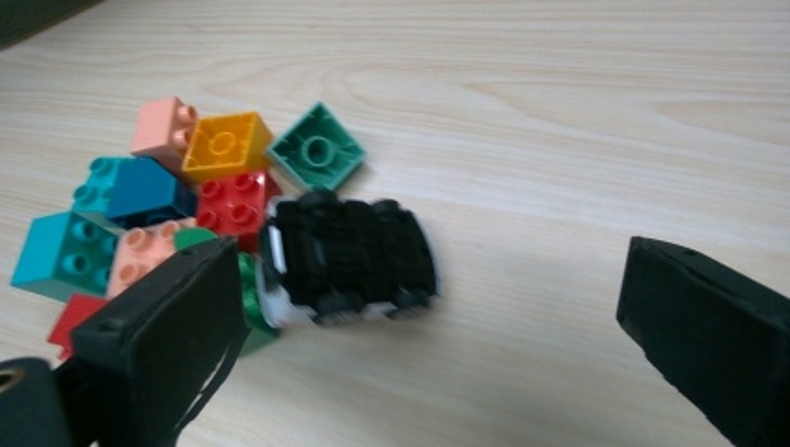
- What width must the gripper clear to close on the brick seen at column 224, row 144?
Options: 4.0 cm | 1.9 cm
- 4.0 cm
- What's the end-to-end length of the small black toy car seen at column 349, row 256?
Options: 3.0 cm | 12.7 cm | 26.3 cm | 6.2 cm
- 6.2 cm
- Which would the camera see as farther away: the brick seen at column 224, row 144 or the small black toy car seen at column 349, row 256?
Options: the brick | the small black toy car
- the brick
